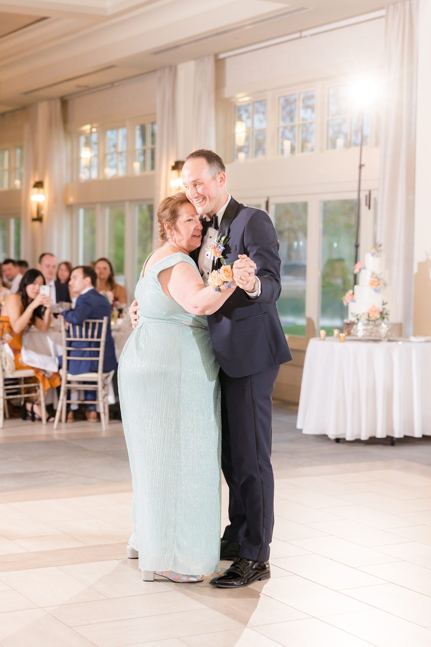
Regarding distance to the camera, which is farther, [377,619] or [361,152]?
[361,152]

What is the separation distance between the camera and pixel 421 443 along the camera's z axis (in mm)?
7067

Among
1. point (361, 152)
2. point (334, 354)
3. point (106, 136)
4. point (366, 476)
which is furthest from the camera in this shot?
point (106, 136)

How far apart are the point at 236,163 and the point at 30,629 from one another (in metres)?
7.83

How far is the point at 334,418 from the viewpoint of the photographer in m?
6.80

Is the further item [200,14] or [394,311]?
[200,14]

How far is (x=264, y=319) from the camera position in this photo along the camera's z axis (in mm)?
3387

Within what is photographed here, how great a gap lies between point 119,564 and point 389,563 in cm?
124

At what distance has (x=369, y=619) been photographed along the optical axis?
315 cm

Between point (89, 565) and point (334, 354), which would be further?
point (334, 354)

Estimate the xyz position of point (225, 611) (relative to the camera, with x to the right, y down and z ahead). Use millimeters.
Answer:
(40, 1103, 3198)

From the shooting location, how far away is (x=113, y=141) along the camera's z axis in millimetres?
12653

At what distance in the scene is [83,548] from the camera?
156 inches

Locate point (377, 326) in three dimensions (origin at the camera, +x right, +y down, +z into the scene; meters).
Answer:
(1.38, 0.03, 7.12)

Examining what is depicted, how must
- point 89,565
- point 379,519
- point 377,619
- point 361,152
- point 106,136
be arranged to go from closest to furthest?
point 377,619, point 89,565, point 379,519, point 361,152, point 106,136

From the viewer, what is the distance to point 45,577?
355cm

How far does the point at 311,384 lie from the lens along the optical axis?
700 cm

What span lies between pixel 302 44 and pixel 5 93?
596 centimetres

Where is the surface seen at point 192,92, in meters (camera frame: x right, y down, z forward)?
(-0.29, -2.93, 10.59)

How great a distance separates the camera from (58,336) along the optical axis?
7.77 m

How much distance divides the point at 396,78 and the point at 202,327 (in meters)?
5.07

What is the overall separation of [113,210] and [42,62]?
7.78 feet

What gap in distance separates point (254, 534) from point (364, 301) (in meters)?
4.07
